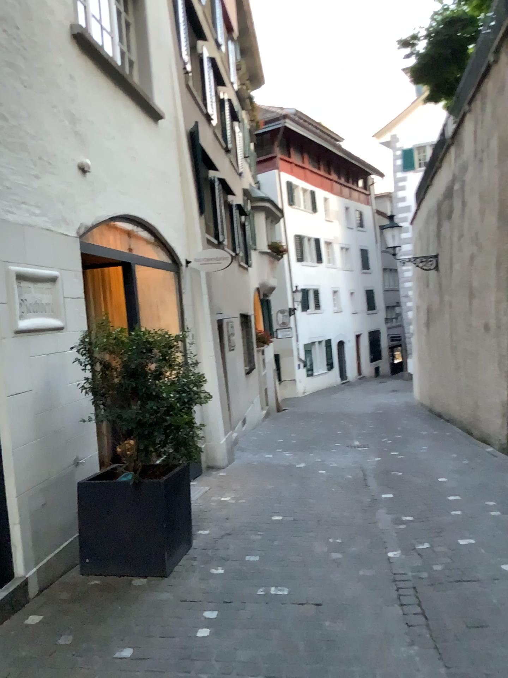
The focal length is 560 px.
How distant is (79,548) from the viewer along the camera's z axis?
3727mm

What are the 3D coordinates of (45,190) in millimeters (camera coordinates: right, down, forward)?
(-1400, -948, 3781)

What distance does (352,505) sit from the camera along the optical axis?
4902mm

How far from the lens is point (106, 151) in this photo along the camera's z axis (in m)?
4.88

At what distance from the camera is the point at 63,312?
13.0 ft

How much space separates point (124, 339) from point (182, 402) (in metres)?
0.64

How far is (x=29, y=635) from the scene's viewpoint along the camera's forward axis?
9.31 feet

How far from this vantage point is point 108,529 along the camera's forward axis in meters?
3.67

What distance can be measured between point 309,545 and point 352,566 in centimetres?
49

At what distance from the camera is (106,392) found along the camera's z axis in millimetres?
3693

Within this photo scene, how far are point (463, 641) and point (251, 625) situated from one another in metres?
1.02

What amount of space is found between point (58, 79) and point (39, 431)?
2.54 meters

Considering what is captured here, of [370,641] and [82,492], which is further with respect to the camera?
[82,492]

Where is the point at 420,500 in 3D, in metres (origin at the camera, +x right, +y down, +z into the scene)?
(1.45, 1.46, 4.86)

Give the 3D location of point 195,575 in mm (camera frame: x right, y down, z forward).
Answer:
(-365, 1552, 3588)

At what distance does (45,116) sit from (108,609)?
3.16 metres

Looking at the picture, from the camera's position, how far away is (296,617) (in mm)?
2936

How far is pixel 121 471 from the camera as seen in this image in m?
3.77

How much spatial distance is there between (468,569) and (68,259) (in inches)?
132
